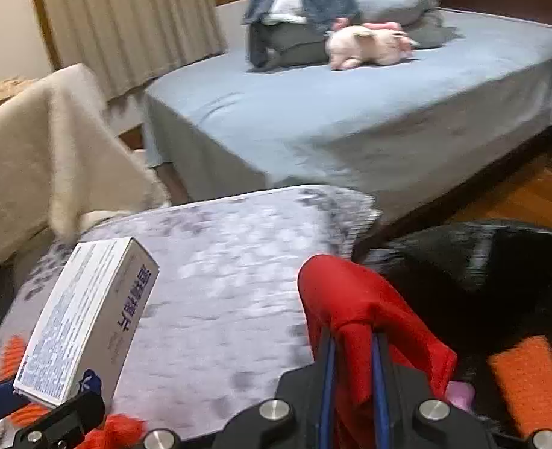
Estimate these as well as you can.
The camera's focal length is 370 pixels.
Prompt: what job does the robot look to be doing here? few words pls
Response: tidying up a table

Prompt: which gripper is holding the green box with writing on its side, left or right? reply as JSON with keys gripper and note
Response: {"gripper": "left", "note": "the box is white, not green"}

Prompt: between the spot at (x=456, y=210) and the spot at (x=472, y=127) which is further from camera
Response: spot at (x=456, y=210)

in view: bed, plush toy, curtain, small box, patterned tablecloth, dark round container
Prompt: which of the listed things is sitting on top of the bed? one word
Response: plush

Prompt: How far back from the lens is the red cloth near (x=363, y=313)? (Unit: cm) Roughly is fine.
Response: 11

